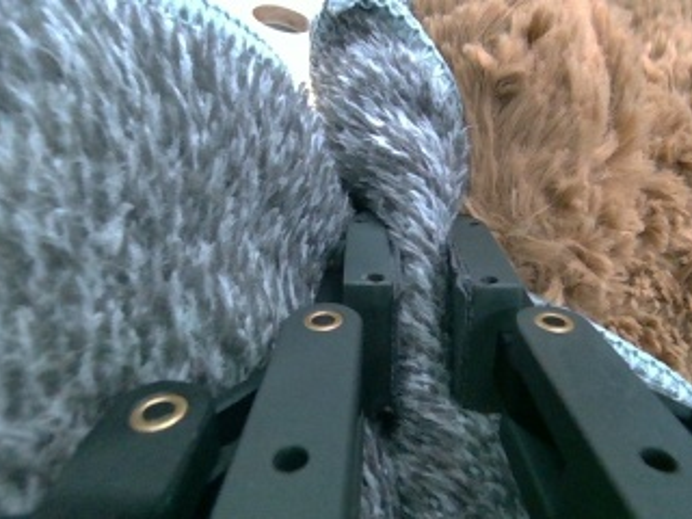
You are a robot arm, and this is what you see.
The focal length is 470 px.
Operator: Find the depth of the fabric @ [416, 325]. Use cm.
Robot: 9.4 centimeters
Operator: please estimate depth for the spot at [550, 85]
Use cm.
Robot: 11.6 centimeters
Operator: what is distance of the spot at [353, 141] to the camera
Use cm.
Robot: 10.5 centimeters
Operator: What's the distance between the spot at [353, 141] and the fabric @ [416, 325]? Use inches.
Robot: 1.7 inches
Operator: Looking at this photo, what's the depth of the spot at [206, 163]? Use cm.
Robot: 8.3 centimeters
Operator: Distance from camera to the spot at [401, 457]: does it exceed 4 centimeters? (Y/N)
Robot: Y
